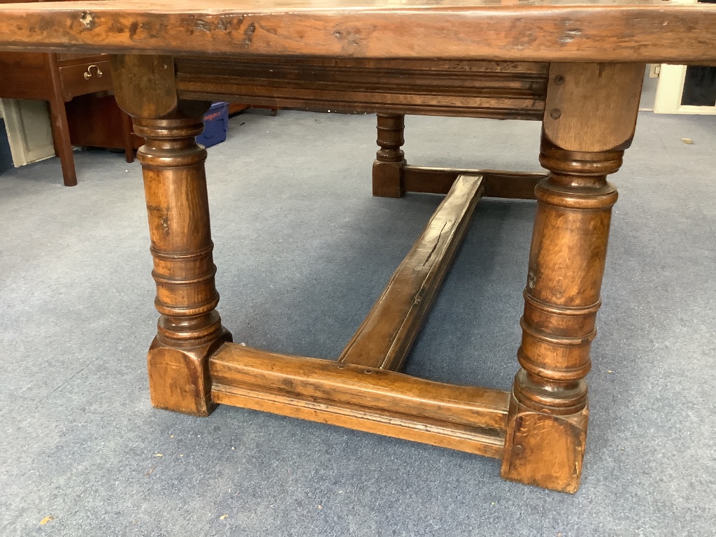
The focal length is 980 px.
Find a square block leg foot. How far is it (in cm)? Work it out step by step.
Location: (544, 447)
Opposite edges: (507, 424), (580, 472)
Size in the image = √((580 − 507)² + (472 − 424)²) = 87 px
Physical size ≈ 16.2 cm
Depth = focal length × physical size / size in the image = 980 × 16.2 / 87 = 182.5 cm
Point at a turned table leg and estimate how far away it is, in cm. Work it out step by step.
Location: (568, 267)
Opposite edges: (539, 484), (596, 63)
Size in the image = √((596 − 539)² + (484 − 63)²) = 425 px
Physical size ≈ 74.9 cm
Depth = focal length × physical size / size in the image = 980 × 74.9 / 425 = 172.7 cm
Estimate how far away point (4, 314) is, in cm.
232.6
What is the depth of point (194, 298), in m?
1.962
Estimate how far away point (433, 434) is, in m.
1.868
